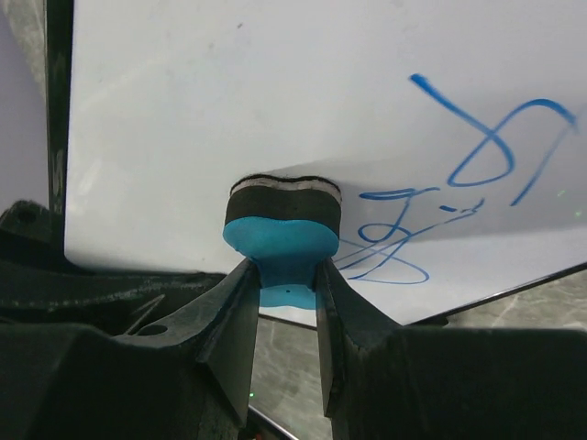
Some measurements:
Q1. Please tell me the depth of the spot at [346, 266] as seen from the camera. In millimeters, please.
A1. The spot at [346, 266] sits about 167 mm away.

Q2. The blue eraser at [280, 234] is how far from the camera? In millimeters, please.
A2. The depth is 118 mm.

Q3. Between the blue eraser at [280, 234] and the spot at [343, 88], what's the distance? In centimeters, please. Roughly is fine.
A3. I get 5 cm.

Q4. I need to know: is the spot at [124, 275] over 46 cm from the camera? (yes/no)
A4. No.

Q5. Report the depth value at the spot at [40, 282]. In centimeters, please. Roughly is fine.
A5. About 17 cm from the camera.

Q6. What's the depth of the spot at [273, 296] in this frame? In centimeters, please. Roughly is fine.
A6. Around 15 cm.

